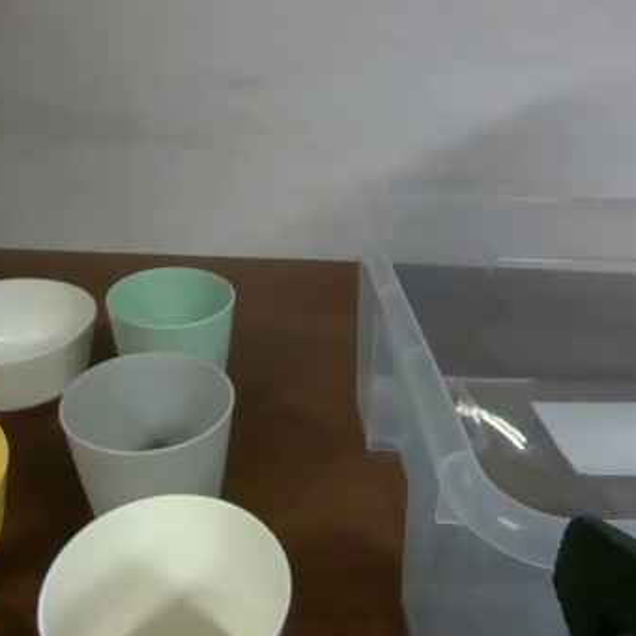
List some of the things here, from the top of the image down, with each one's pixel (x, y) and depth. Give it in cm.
green cup: [159, 309]; 39.4 cm
white cup: [154, 423]; 31.9 cm

